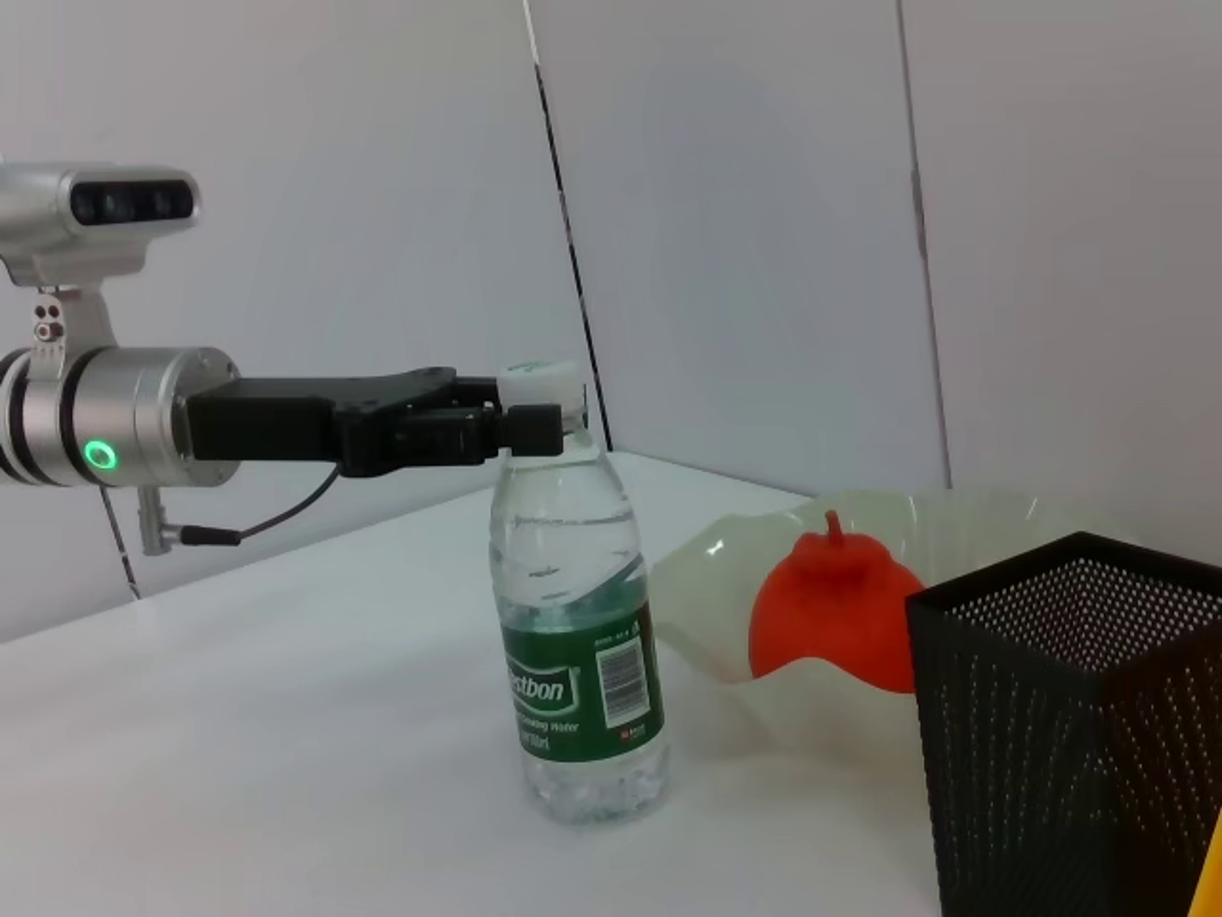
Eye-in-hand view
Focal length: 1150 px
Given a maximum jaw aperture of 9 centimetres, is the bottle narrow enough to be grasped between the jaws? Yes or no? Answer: yes
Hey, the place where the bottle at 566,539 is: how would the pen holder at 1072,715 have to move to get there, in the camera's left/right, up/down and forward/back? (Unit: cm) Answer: left 13.2, then up 3.4, then forward 13.9
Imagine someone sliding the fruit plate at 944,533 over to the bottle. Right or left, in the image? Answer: left
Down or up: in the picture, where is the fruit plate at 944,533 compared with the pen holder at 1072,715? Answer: up
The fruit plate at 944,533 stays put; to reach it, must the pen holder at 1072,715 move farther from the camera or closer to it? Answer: farther
